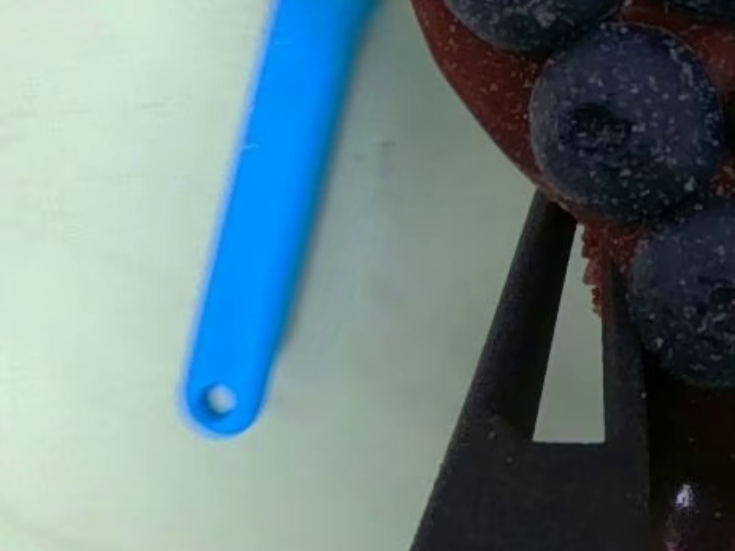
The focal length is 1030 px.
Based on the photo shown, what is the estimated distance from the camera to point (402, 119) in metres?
0.180

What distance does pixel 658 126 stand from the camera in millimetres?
79

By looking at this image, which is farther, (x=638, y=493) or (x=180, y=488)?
(x=180, y=488)

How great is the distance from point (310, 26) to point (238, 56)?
2.5 cm

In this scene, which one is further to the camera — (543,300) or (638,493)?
(543,300)

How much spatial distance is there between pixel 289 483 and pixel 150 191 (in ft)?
0.197

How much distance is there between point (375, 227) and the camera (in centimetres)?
18.7

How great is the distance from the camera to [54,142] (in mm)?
206

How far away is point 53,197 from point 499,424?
0.464 ft

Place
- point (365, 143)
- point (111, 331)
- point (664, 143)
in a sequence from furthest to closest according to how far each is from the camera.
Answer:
point (111, 331), point (365, 143), point (664, 143)

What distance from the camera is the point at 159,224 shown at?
0.663 ft

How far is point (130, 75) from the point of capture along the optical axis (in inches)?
7.75

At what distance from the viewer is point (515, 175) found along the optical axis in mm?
175

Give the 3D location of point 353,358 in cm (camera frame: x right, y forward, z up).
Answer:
(-0.2, 19.4, -1.5)

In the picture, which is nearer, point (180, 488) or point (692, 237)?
point (692, 237)

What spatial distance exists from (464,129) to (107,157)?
68 mm

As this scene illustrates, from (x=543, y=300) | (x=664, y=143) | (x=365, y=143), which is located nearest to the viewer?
(x=664, y=143)

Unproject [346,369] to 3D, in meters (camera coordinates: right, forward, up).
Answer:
(-0.003, 0.195, -0.017)

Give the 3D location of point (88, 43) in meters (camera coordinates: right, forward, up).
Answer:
(-0.049, 0.198, 0.042)

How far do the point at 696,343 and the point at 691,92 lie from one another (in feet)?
0.074

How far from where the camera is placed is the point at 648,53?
0.079m

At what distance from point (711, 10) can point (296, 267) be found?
0.112m

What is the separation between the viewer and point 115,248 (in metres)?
0.207
